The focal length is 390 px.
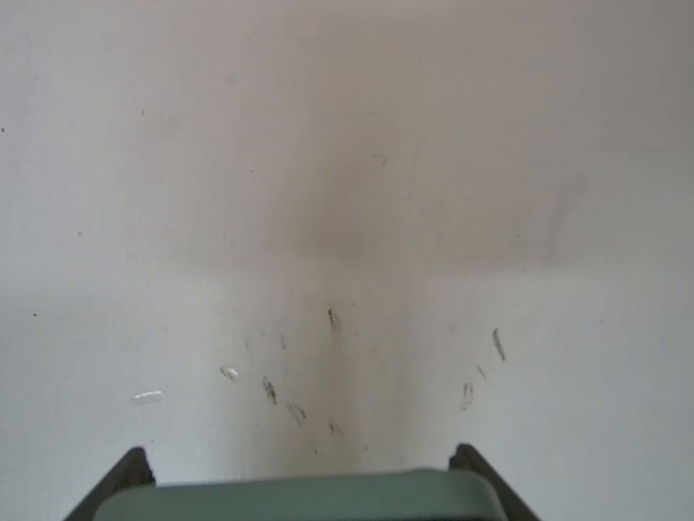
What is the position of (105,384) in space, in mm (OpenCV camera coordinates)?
(-98, 47, 149)

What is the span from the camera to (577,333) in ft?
0.598

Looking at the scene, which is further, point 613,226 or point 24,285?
point 613,226

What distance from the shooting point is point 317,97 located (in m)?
0.165

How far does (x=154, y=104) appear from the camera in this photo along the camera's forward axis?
0.502 ft

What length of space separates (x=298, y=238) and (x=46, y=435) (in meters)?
0.125

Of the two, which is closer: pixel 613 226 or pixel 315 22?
pixel 315 22

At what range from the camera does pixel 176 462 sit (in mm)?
154

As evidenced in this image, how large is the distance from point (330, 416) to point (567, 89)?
0.168 m

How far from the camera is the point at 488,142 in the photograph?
0.580ft

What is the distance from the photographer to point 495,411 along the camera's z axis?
0.578 feet

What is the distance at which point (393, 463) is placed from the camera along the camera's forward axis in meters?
0.169

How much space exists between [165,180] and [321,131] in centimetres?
6.8

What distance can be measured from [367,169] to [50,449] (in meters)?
0.167

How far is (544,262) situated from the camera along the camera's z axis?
0.592 ft

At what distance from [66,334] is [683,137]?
0.907 feet

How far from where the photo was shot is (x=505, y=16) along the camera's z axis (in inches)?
7.04

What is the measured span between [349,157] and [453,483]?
12.7 cm

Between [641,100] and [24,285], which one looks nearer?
[24,285]

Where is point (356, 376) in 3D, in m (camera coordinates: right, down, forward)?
(0.003, 0.045, 0.167)

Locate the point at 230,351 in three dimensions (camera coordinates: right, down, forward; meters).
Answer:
(-0.048, 0.035, 0.158)
